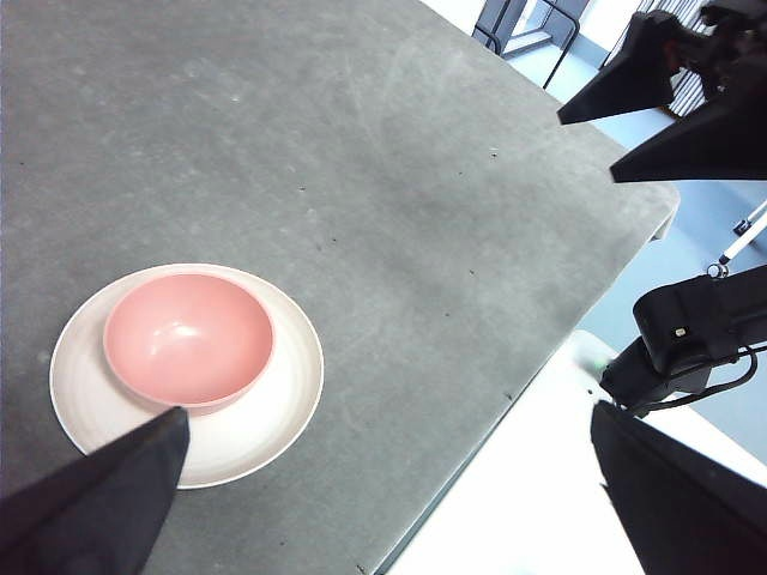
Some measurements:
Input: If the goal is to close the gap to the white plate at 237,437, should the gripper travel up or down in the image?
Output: down
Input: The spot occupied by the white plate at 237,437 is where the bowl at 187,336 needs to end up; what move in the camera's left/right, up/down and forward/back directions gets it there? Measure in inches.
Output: right 2.2in, down 3.0in and back 1.6in
